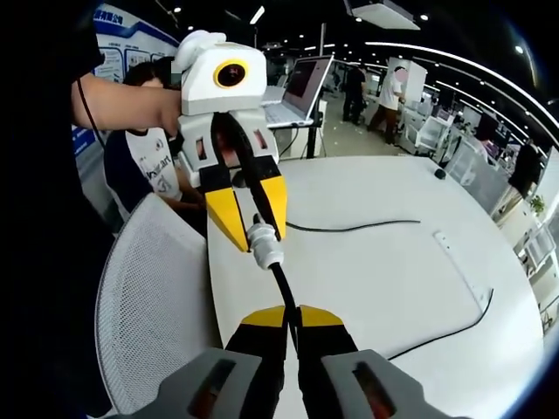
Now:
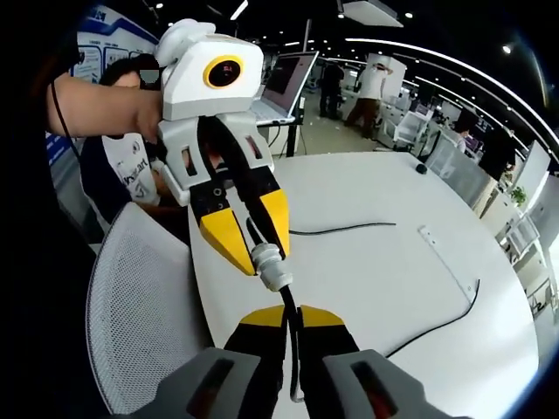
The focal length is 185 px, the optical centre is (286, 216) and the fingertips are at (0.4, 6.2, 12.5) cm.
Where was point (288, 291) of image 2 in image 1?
[280, 270]
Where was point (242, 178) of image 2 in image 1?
[246, 164]
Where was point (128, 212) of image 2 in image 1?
[148, 202]
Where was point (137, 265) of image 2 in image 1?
[153, 253]
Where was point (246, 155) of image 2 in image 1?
[252, 146]
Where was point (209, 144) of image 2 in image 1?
[221, 136]
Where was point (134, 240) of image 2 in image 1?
[151, 228]
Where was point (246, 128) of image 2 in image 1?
[255, 123]
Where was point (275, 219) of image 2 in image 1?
[273, 202]
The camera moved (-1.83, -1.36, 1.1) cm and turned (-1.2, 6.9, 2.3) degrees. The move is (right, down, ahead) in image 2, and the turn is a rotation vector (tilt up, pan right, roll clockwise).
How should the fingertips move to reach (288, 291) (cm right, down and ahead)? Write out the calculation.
In image 1: (280, 270)
Lens distortion: small
With the camera's turn undone = (280, 270) rotated by (1.2, -6.9, -2.3) degrees = (260, 267)
Disparity in x = 260 − 288 = -28 px
Pixels from centre = 260 − 286 = -26 px
Depth = (focal length × move right − pixels from centre × move ahead) ÷ disparity = (185 × (-1.83) − (-26) × 1.1) ÷ (-28) = (-338.55 − (-28.6)) ÷ (-28) = -309.95 ÷ (-28) = 11.1 cm
Right of the camera ≈ 0.2 cm
Down from the camera ≈ 4.7 cm
From the fingertips = (right, down, depth) − fingertips = (0.2, 4.7, 11.1) − (0.4, 6.2, 12.5) = (-0.2, -1.5, -1.4) cm
Between the fingers? maybe
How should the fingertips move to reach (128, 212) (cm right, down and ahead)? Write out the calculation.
In image 1: (148, 202)
Lens distortion: too large to triangulate
Depth ≈ 20.8 cm
Right of the camera ≈ -24.2 cm
Down from the camera ≈ -0.7 cm
From the fingertips = (right, down, depth) − fingertips = (-24.2, -0.7, 20.8) − (0.4, 6.2, 12.5) = (-24.6, -6.9, 8.3) cm
Between the fingers? no
